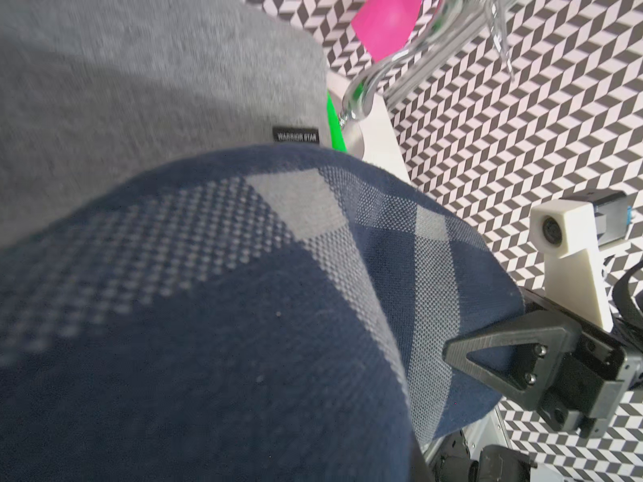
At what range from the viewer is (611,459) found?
0.523 metres

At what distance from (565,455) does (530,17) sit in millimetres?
936

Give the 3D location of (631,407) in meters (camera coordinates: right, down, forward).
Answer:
(0.642, 0.323, 0.489)

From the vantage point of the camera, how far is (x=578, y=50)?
1.553 feet

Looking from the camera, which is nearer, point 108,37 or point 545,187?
point 108,37

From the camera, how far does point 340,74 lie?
25.61 inches

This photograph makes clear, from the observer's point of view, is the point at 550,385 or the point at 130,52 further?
the point at 550,385

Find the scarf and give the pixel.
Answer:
[244,333]

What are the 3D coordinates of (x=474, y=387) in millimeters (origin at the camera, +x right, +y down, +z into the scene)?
(112, 100, 185)

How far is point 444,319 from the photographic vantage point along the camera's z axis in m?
0.169

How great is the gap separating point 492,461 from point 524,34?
0.737 meters

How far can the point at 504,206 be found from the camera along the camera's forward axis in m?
0.603

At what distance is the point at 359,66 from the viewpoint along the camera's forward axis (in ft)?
2.125

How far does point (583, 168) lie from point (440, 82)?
0.368 metres

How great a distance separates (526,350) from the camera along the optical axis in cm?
17.4

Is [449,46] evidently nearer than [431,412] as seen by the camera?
No

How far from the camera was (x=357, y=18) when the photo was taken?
457mm

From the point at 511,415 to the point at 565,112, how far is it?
704 millimetres
